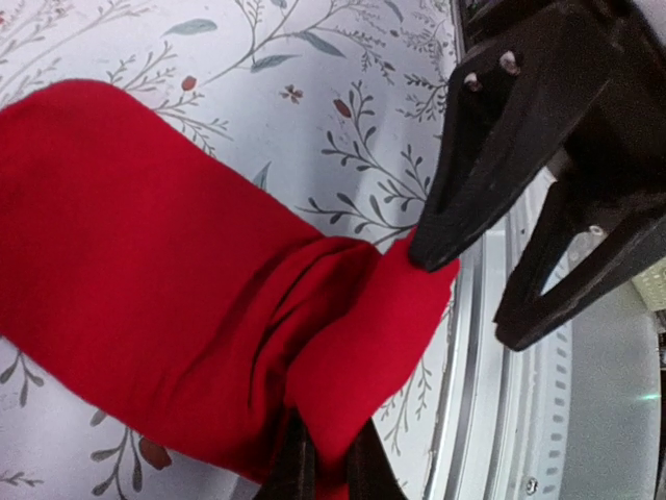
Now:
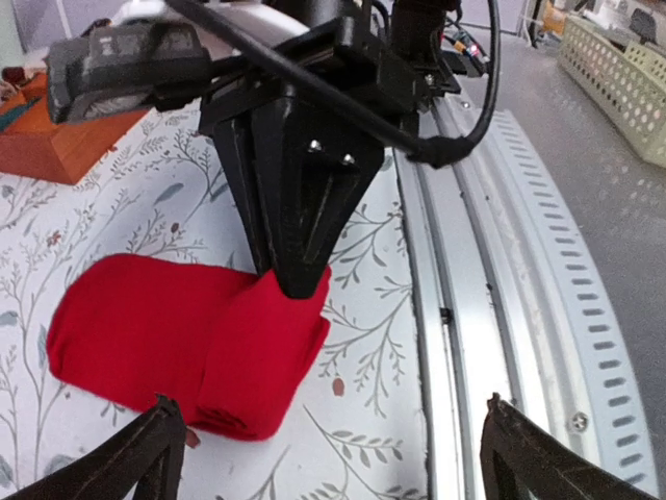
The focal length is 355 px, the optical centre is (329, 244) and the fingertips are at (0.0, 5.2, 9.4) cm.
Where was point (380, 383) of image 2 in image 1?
[404, 415]
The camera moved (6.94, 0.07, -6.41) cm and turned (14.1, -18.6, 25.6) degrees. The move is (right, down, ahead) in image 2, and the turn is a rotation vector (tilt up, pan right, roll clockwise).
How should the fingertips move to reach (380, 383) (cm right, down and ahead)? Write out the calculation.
Match in image 1: (404, 415)
Lens distortion: large, but it has little effect on this depth
Without the rotation = (404, 415) rotated by (-14.1, 18.6, -25.6) degrees = (685, 483)
Disparity in x = 685 − 380 = 305 px
Pixels from centre = 685 − 329 = 356 px
Depth = (focal length × move right − pixels from centre × move ahead) / disparity = (355 × 6.94 − 356 × (-6.41)) / 305 = (2463.7 − (-2281.96)) / 305 = 4745.66 / 305 = 15.6 cm
Right of the camera ≈ 2.3 cm
Down from the camera ≈ 6.4 cm
From the fingertips = (right, down, depth) − fingertips = (2.3, 6.4, 15.6) − (0.0, 5.2, 9.4) = (2.3, 1.2, 6.2) cm
Between the fingers? no
